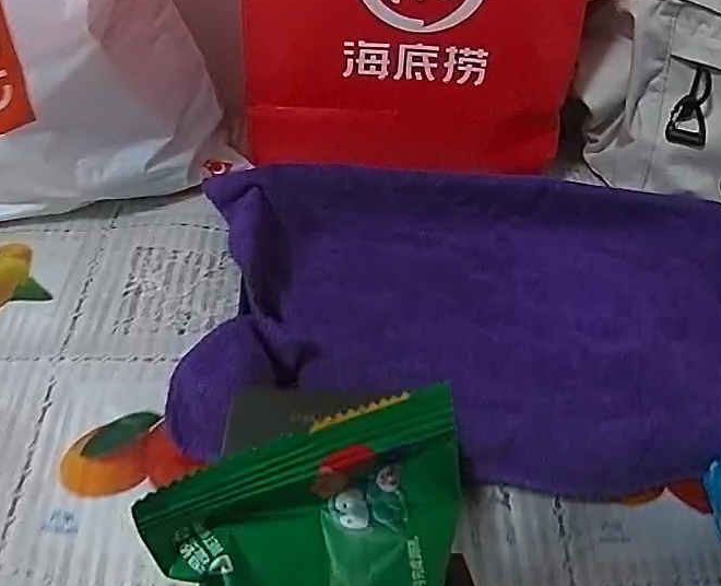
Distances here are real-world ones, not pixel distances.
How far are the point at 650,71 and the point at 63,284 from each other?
1.434ft

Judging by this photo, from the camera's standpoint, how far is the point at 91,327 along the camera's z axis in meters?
0.348

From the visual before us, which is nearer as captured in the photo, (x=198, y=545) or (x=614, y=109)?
(x=198, y=545)

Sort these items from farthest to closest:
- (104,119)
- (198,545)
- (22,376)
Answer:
(104,119), (22,376), (198,545)

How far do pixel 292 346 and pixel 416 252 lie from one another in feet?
0.414

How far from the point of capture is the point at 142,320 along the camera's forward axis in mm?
355

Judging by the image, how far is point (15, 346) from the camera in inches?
13.13

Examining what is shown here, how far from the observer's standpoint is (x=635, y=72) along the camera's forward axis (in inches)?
18.21

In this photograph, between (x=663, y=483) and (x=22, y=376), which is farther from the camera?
(x=22, y=376)

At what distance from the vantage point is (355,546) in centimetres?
10.0

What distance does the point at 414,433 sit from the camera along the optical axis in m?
0.105

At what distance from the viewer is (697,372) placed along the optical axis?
346mm

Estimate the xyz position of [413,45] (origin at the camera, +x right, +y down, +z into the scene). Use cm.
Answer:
(3.6, -16.6, 42.7)

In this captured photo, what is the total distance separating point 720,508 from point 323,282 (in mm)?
246

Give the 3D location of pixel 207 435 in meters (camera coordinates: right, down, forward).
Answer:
(-0.065, 0.059, 0.273)

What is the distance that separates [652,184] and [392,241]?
22.5 cm

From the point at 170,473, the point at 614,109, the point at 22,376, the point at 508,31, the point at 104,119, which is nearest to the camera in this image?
the point at 170,473

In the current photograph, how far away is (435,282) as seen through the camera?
0.392 metres

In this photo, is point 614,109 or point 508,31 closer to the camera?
point 508,31

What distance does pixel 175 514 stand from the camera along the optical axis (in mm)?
96

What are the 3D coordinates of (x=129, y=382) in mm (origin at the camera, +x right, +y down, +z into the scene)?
(-115, 42, 320)

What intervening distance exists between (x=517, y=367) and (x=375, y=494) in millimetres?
251

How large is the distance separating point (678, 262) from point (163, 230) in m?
0.347
